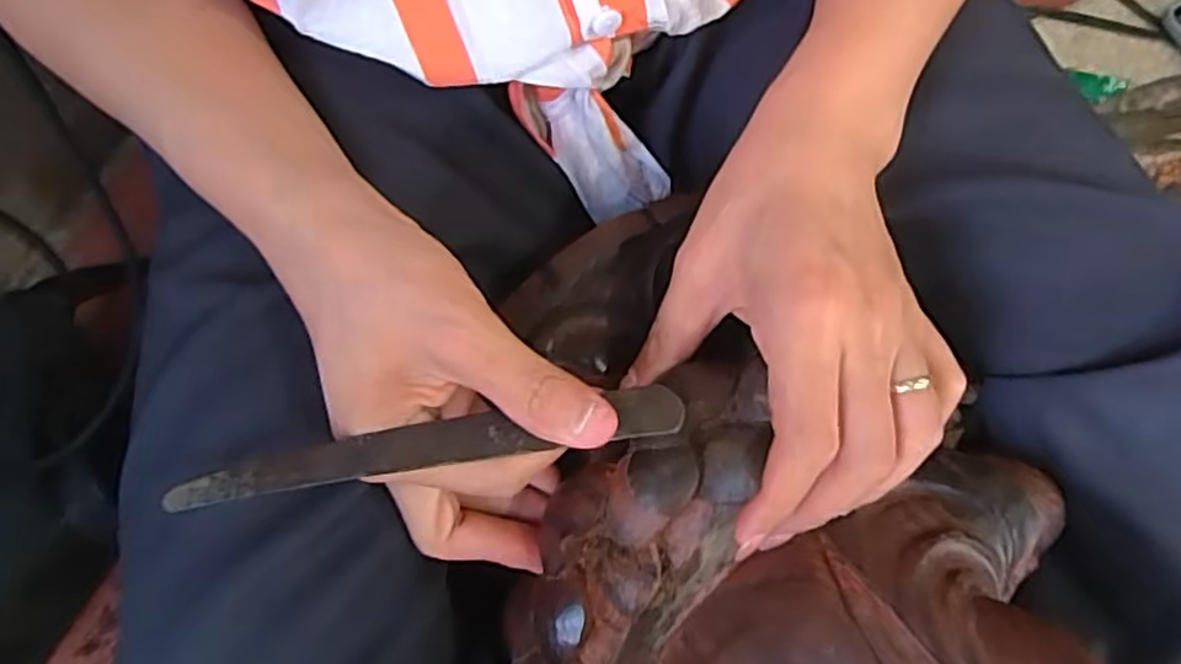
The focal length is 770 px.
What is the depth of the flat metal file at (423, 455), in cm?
23.3
